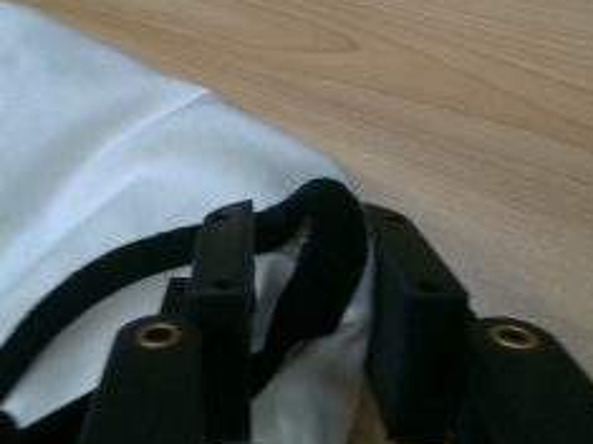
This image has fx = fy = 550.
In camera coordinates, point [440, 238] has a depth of 12.8 cm.
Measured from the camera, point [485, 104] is 14.4 cm away.
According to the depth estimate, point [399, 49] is 16.0 cm from the camera.
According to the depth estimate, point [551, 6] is 15.6 cm from the camera.
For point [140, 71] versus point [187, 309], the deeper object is point [140, 71].
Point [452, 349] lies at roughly 7.3 cm from the camera.
